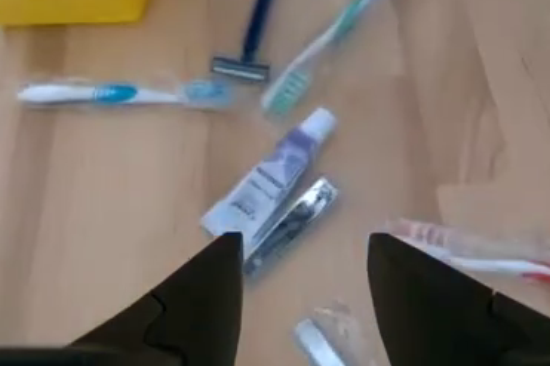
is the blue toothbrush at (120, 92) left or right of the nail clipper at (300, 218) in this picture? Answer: Left
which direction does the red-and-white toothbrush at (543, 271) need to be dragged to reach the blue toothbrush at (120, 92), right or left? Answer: Left
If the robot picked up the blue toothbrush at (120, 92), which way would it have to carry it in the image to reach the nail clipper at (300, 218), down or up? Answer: Down
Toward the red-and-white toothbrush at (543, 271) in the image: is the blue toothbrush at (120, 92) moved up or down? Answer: Down
